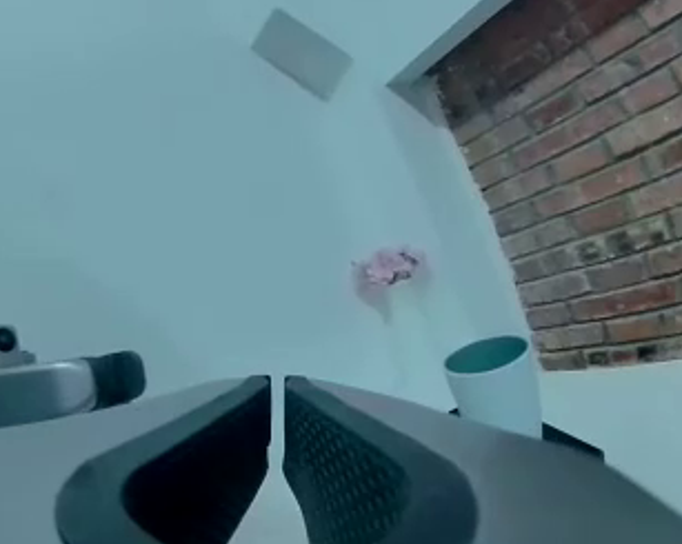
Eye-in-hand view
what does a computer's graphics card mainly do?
renders images for the display
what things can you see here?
a white cup, something pink and flower-like, a brick wall, a pale rectangular panel, gripper fingers
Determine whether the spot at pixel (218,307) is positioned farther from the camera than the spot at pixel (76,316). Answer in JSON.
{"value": true}
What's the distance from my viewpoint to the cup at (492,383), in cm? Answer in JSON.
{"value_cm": 26.1}
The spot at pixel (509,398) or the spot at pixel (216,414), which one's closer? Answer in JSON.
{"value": "spot at pixel (216,414)"}
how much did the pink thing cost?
can't tell from the photo
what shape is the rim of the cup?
it's round, though it looks like an oval from this angle.
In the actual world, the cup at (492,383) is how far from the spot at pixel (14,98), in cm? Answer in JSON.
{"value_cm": 77.7}
